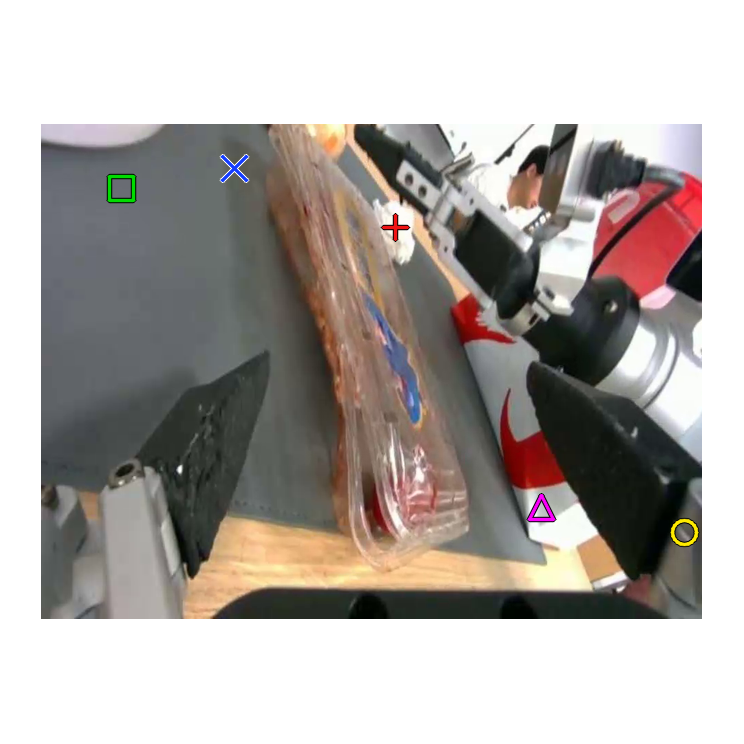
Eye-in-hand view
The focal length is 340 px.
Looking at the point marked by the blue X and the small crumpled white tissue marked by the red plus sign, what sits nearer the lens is the point marked by the blue X.
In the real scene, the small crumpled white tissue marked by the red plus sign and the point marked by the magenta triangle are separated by 0.30 m, point to point.
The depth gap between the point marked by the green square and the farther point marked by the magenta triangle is 0.26 m.
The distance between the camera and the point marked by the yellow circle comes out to 0.07 m.
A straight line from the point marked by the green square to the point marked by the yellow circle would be 0.20 m long.
